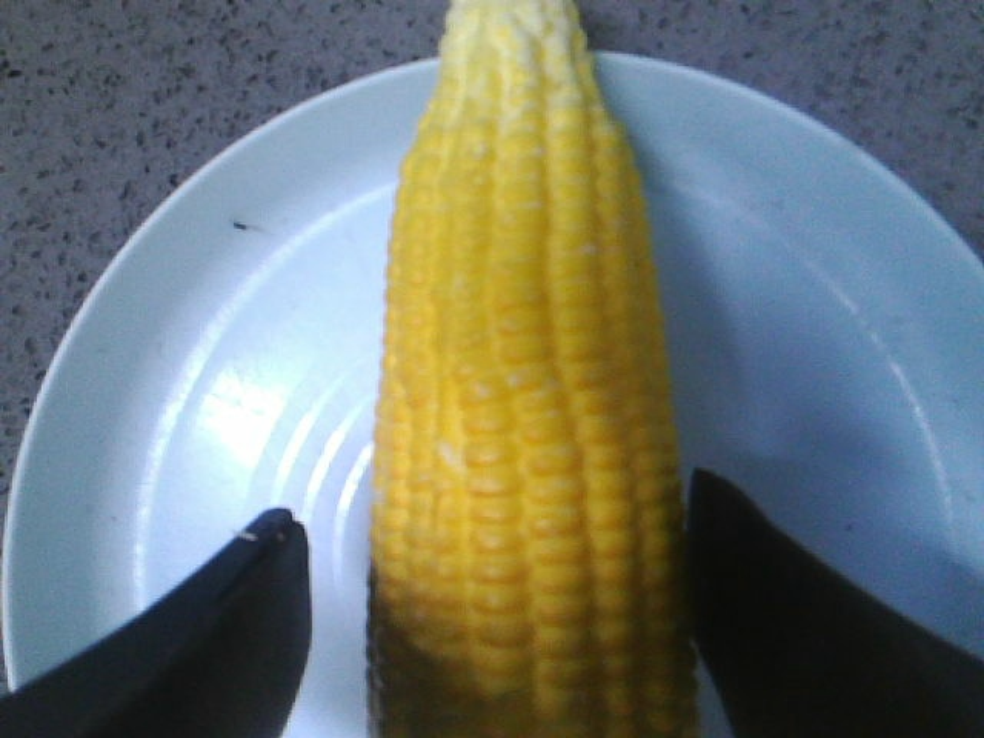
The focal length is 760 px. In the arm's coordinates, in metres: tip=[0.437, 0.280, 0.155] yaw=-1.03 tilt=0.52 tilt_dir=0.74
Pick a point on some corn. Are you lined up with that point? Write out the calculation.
Corn: pixel (528, 615)
Where the gripper would land: (506, 559)
Gap right in the image ≈ 0.005 m
Gap up in the image ≈ -0.005 m
Image right, in the arm's axes = (cos(yaw), sin(yaw)) = (cos(-1.03), sin(-1.03)) = (0.515, -0.857)
Image up, in the arm's axes = (-sin(yaw), cos(yaw)) = (0.857, 0.515)
Move = gap right × image right + gap up × image up = 0.005 × (0.515, -0.857) + (-0.005) × (0.857, 0.515) = (-0.002, -0.007) m
Target = tip + move = (0.437, 0.280) + (-0.002, -0.007) = (0.435, 0.273) m
Length of the move = √((-0.002)² + (-0.007)²) = 0.007 m
Lined up (within 0.02 m)? 0.007 < 0.02, so yes
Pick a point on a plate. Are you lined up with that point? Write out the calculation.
Plate: pixel (206, 398)
Where the gripper would land: (506, 559)
Gap right in the image ≈ -0.061 m
Gap up in the image ≈ 0.028 m
Image right, in the arm's axes = (cos(yaw), sin(yaw)) = (cos(-1.03), sin(-1.03)) = (0.515, -0.857)
Image up, in the arm's axes = (-sin(yaw), cos(yaw)) = (0.857, 0.515)
Move = gap right × image right + gap up × image up = -0.061 × (0.515, -0.857) + 0.028 × (0.857, 0.515) = (-0.007, 0.067) m
Target = tip + move = (0.437, 0.280) + (-0.007, 0.067) = (0.430, 0.347) m
Length of the move = √((-0.007)² + 0.067²) = 0.067 m
Lined up (within 0.02 m)? 0.067 ≥ 0.02, so no
